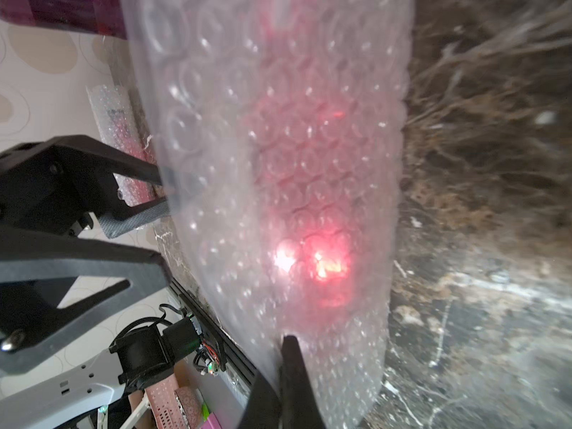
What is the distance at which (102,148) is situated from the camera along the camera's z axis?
14.8 cm

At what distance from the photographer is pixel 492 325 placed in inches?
4.34

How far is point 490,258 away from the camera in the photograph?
104 mm

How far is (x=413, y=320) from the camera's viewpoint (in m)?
0.138

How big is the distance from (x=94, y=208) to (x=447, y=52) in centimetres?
21.4

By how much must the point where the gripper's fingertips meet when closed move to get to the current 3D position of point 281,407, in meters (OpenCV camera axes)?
(0.000, -0.002, -0.030)

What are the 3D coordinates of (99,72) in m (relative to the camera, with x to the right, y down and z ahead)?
(-0.448, -0.318, 0.563)

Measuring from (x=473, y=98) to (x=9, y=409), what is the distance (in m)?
0.534

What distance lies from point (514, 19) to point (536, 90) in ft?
0.077

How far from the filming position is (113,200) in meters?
0.163

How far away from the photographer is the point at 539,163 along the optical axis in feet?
0.283

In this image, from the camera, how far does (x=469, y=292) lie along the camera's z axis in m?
0.113

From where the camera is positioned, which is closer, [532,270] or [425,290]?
[532,270]

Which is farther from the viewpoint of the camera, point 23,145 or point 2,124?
point 2,124

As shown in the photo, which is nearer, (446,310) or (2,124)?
(446,310)

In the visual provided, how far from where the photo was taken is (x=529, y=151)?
8.7 cm

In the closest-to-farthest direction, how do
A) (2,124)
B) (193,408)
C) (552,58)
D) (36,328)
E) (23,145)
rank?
(552,58) < (36,328) < (23,145) < (2,124) < (193,408)

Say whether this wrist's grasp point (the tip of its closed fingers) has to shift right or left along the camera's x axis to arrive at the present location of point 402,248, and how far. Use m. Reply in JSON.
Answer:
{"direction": "right", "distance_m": 0.064}

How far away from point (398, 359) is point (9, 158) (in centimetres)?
24.6

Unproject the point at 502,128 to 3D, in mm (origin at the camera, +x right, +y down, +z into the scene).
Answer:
(80, -30, 91)

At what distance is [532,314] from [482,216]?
41 mm

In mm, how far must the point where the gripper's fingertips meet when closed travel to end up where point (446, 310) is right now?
87

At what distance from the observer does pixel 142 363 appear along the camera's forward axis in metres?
0.396

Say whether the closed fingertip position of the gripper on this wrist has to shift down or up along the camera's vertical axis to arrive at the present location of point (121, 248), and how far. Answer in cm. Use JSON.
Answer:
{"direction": "up", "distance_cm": 3.7}

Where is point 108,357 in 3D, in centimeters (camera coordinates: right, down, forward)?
(-28.6, 21.5, 38.1)

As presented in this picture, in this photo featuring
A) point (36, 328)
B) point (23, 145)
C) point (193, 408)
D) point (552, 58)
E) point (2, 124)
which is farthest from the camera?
point (193, 408)

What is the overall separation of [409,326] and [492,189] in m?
0.083
